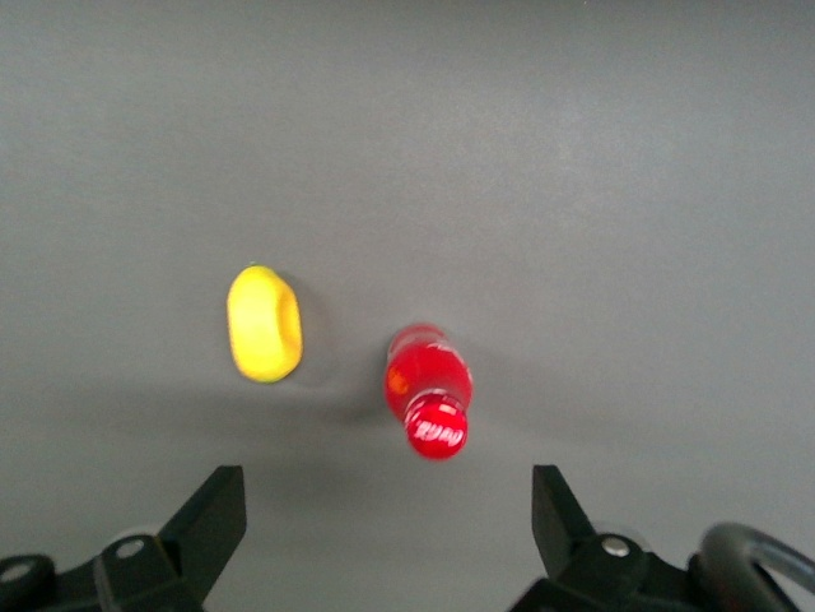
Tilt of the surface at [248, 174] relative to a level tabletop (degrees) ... 0°
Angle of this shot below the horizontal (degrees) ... 86°
